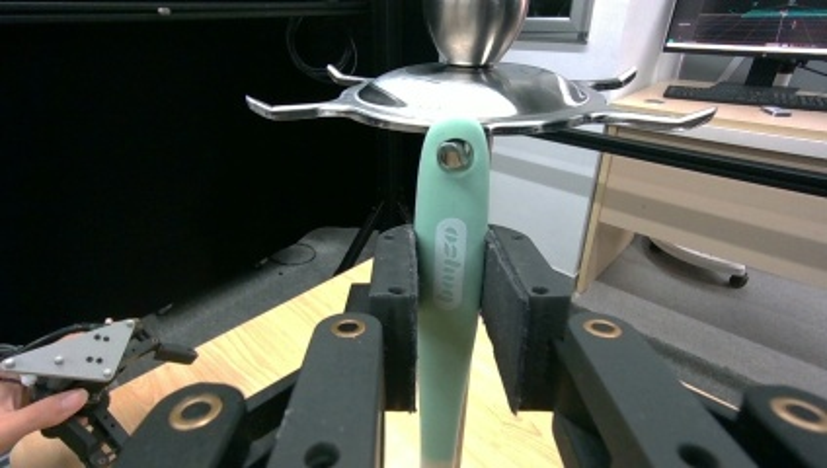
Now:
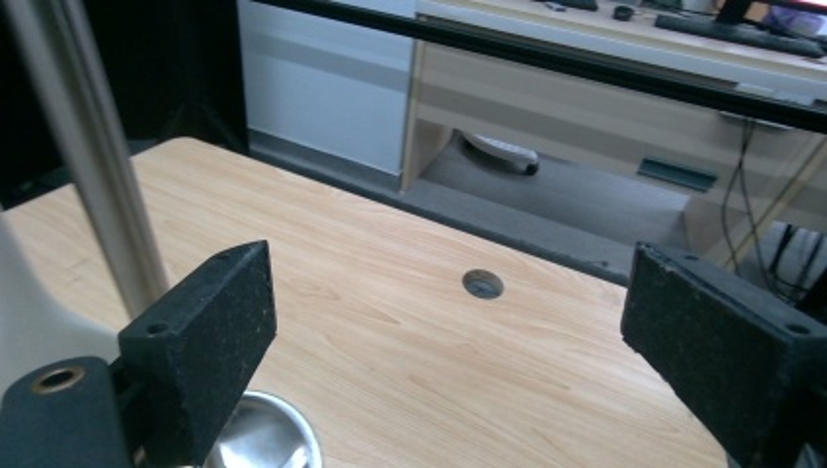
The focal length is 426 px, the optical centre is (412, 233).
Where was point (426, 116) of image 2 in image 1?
[610, 220]
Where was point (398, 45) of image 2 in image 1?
[584, 154]
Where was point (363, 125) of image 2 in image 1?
[541, 226]
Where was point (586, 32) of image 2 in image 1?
[820, 138]
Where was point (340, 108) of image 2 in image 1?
[519, 208]
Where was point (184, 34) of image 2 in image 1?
[393, 147]
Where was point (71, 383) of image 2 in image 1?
on the gripper
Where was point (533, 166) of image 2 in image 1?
[739, 278]
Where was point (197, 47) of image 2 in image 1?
[401, 156]
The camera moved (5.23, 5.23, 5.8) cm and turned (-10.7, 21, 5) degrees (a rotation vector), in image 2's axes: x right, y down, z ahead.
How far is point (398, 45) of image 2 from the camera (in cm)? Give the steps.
Match in image 1: (584, 154)
Lens distortion: small
Corrected for the turn = (584, 154) rotated by (10.7, -21, -5) degrees = (413, 68)
Parallax in y = 68 − 45 = 23 px
Pixels from centre = 68 − 233 = -165 px
Depth = (focal length × move down − pixels from centre × move ahead) / parallax = (426 × 5.23 − (-165) × 5.8) / 23 = (2227.98 − (-957)) / 23 = 3184.98 / 23 = 138.5 cm
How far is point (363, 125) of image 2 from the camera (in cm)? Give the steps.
Match in image 1: (541, 226)
Lens distortion: small
Corrected for the turn = (541, 226) rotated by (10.7, -21, -5) degrees = (377, 142)
Parallax in y = 142 − 125 = 17 px
Pixels from centre = 142 − 233 = -91 px
Depth = (focal length × move down − pixels from centre × move ahead) / parallax = (426 × 5.23 − (-91) × 5.8) / 17 = (2227.98 − (-527.8)) / 17 = 2755.78 / 17 = 162.1 cm
